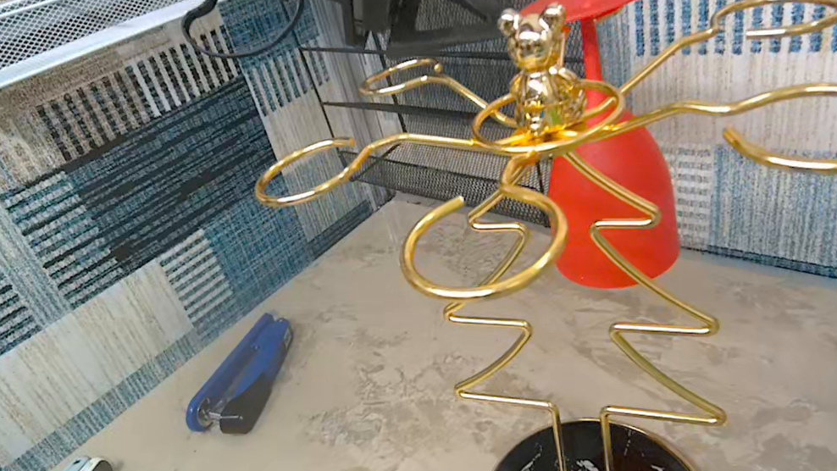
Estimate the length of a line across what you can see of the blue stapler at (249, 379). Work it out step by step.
Physical size ≈ 13.3 cm
Opposite edges: (213, 425), (291, 329)
Size in pixels = sqrt((291 - 213)^2 + (425 - 329)^2) = 124 px
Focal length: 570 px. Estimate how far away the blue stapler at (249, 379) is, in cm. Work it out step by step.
Distance = focal length * physical size / size in pixels = 570 * 13.3 / 124 = 61.1 cm
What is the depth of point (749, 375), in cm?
47.3
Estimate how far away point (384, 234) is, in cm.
82.4
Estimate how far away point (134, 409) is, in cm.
65.7
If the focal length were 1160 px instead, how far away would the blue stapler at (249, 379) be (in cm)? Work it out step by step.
Distance = focal length * physical size / size in pixels = 1160 * 13.3 / 124 = 124.4 cm
